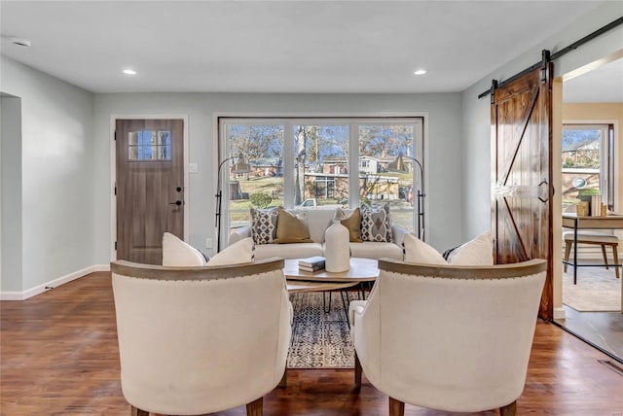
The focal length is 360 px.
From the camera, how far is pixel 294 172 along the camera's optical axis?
16.0 feet

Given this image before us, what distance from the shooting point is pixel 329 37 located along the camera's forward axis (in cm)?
300

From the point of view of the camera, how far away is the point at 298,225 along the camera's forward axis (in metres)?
4.22

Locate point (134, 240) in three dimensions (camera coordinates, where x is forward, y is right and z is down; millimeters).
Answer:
(4789, -2360, 436)

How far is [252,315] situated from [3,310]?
3334 mm

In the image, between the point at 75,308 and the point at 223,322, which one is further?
the point at 75,308

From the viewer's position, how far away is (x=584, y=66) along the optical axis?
8.55 feet

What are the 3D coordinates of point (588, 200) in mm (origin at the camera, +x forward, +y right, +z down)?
(4160, 3213, -85)

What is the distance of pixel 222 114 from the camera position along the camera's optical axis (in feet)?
15.6

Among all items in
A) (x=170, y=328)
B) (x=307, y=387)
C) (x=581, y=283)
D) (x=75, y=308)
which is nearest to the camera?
(x=170, y=328)

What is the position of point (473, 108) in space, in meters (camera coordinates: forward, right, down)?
(4.45, 2.01, -1.24)

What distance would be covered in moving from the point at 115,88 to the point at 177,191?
4.94 ft

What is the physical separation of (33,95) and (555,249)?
5.20 metres

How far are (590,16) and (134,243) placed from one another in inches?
205

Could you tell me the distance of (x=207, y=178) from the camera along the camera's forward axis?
479cm

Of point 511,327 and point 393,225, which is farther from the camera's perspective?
point 393,225

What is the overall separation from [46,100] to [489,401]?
4.82 meters

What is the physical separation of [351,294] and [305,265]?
1518mm

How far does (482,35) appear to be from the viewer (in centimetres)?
297

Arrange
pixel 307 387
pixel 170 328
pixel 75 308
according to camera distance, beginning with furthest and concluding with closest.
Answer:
pixel 75 308
pixel 307 387
pixel 170 328

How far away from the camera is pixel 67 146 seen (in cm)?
429

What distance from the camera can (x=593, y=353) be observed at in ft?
7.93
